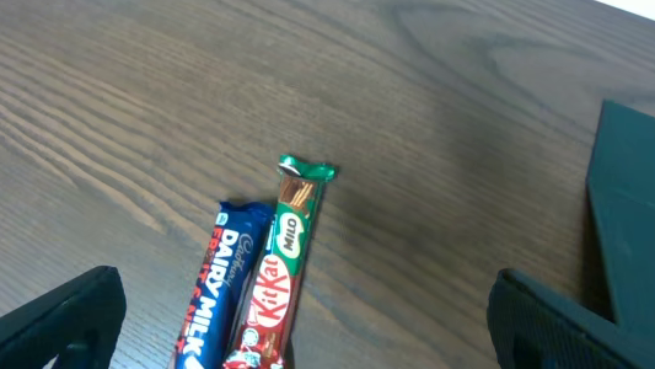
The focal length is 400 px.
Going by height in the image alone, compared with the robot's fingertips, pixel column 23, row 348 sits lower.
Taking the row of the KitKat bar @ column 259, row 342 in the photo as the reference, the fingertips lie above it.
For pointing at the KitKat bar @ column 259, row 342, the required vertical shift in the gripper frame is down.
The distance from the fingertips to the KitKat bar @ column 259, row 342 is 159 millimetres.
